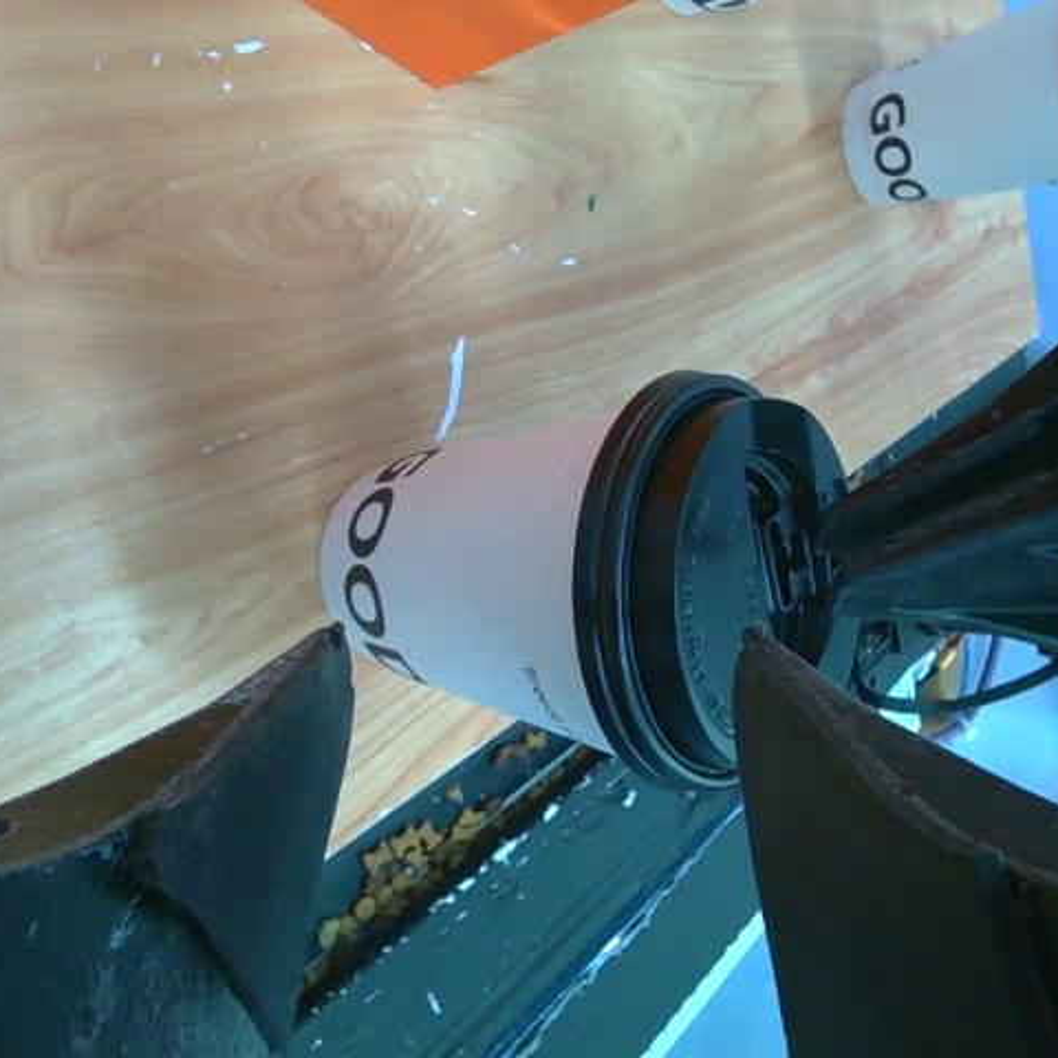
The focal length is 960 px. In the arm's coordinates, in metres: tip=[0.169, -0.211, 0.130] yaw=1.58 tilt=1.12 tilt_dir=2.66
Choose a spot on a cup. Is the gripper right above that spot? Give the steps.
Cup: pixel (481, 585)
Where the gripper would land: (192, 614)
Gap right in the picture ~ 0.028 m
Gap up in the picture ~ 0.009 m
Picture right, in the arm's axes = (cos(yaw), sin(yaw)) = (cos(1.58), sin(1.58)) = (-0.009, 1.000)
Picture up, in the arm's axes = (-sin(yaw), cos(yaw)) = (-1.000, -0.009)
Move = gap right * picture right + gap up * picture up = 0.028 * (-0.009, 1.000) + 0.009 * (-1.000, -0.009) = (-0.009, 0.028) m
New position = tip + move = (0.169, -0.211) + (-0.009, 0.028) = (0.160, -0.183) m
Length of the move = sqrt((-0.009)**2 + 0.028**2) = 0.029 m
Lined up (within 0.02 m)? 0.029 >= 0.02, so no
